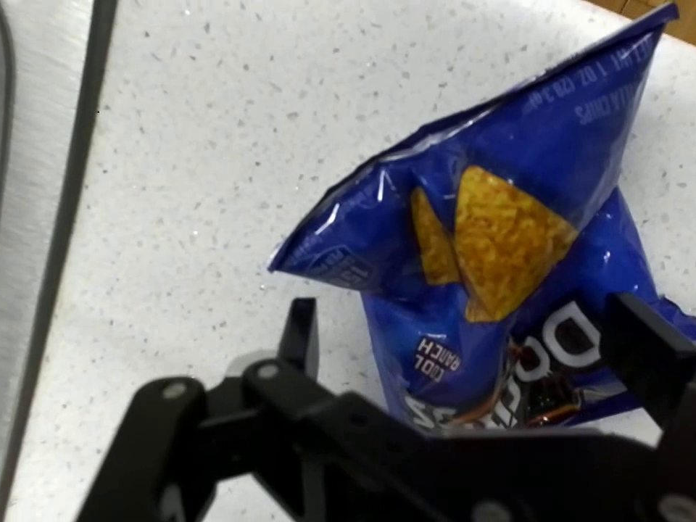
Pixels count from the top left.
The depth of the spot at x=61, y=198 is 8.7 in.
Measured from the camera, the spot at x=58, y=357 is 9.7 in away.
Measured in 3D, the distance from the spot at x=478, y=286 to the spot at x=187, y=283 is 5.2 in.
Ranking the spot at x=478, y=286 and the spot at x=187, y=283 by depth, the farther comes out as the spot at x=187, y=283.
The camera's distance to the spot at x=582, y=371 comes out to 6.9 in.
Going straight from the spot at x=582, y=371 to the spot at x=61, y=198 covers 8.3 in.
